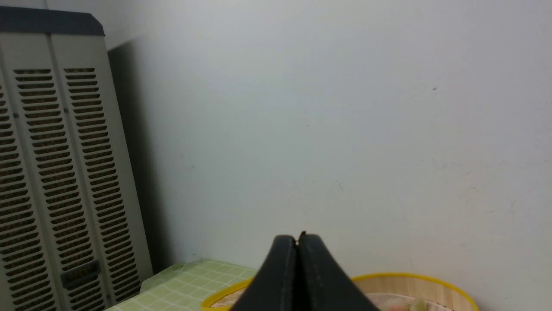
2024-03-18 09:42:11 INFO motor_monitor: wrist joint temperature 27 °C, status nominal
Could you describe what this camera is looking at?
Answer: The camera faces a mostly bare, pale wall, with a tall louvered panel or cabinet leaning into view on the left. Along the bottom is a greenish surface holding something round with a yellow rim, partly hidden behind a dark gripper.
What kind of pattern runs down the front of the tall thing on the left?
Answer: Columns of horizontal slats.
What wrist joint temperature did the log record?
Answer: 27 °C
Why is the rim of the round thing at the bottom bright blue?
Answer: It isn't blue; the rim is yellow.
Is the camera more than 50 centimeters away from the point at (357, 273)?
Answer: yes
